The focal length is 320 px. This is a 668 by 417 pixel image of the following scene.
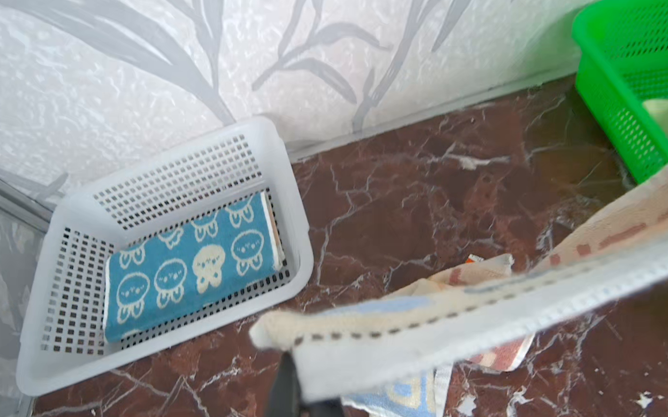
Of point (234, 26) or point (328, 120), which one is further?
point (328, 120)

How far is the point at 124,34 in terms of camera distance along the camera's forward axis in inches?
14.54

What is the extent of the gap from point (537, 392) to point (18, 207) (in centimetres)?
77.2

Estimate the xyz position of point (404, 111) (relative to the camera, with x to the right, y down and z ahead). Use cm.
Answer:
(12.4, -16.2, 57.9)

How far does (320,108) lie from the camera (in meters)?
0.531

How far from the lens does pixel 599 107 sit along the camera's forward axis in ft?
1.515

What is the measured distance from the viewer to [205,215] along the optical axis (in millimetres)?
521

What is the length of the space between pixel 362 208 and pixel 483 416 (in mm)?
262

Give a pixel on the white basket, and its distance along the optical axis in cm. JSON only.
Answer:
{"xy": [168, 160], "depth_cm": 46.5}

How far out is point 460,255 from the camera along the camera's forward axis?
432 mm

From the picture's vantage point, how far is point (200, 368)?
0.417 metres

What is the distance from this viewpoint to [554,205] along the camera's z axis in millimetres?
445

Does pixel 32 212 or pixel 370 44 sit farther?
pixel 32 212

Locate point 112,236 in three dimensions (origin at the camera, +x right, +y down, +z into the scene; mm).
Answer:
(-364, 42, 507)

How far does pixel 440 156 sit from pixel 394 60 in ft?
0.506

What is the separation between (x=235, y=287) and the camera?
0.434 meters

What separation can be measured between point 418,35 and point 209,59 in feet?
0.989

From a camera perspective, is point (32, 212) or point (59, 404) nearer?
point (59, 404)
